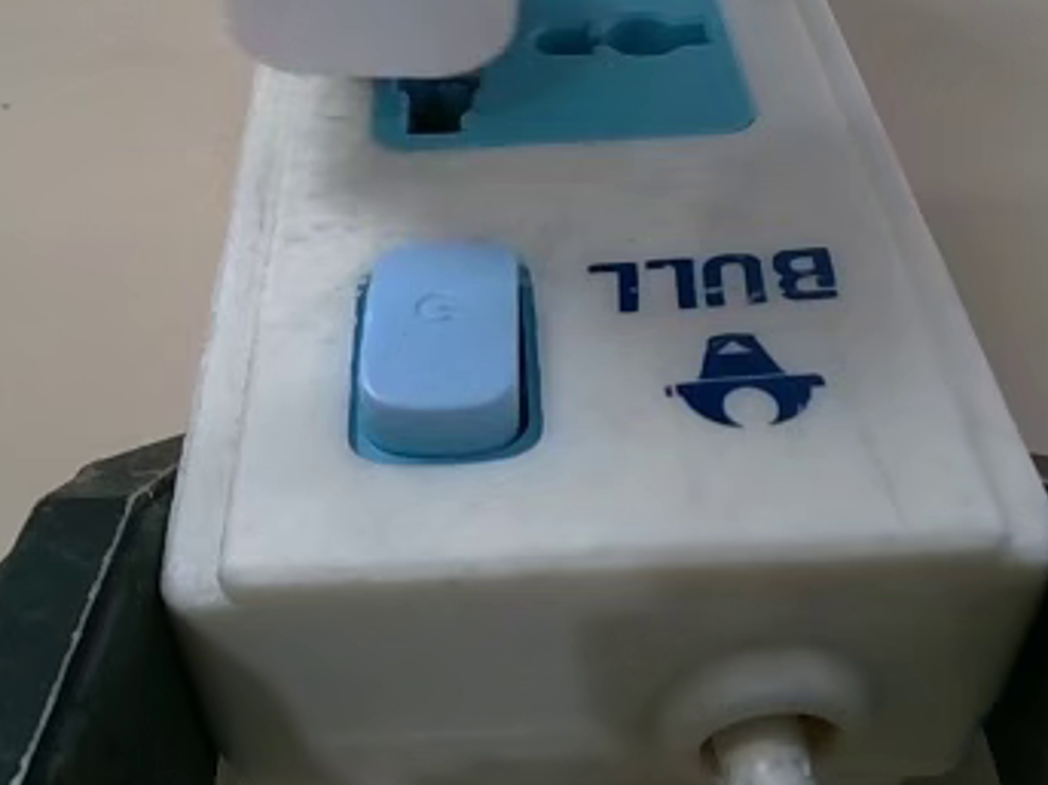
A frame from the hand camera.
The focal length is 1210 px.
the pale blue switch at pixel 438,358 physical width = 1cm
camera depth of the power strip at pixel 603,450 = 7cm
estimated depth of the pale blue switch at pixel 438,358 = 7cm
